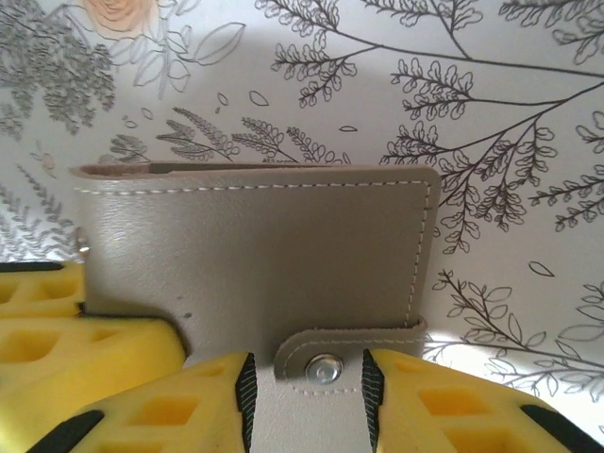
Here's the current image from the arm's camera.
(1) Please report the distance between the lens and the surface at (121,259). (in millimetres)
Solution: Close to 83mm.
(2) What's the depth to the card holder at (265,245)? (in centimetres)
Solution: Close to 8.5cm.
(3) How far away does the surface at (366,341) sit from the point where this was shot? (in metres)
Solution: The camera is 0.094m from the surface at (366,341).
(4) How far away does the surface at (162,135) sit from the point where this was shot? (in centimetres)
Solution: It's 13.0cm away.
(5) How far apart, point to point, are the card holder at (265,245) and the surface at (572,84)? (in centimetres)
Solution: Roughly 7.3cm.
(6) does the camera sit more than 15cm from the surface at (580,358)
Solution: No
